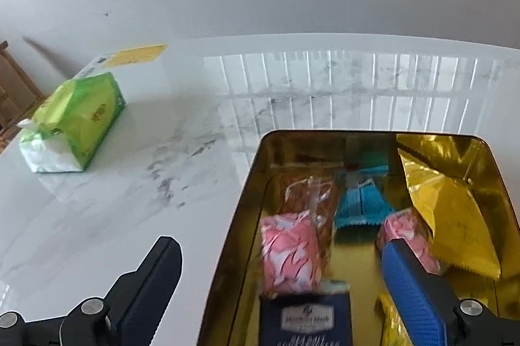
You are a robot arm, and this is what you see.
Please state which is smaller in reality, the pink-and-white package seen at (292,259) or the green tissue pack.
The pink-and-white package.
Compared with the green tissue pack, is the pink-and-white package on the right or the left in the picture?
Right.
From the green tissue pack, which vertical direction in the image leads to the pink-and-white package? Say up or down.
Down.
How does the green tissue pack compare with the pink-and-white package in distance from the camera? Answer closer or farther.
Farther.
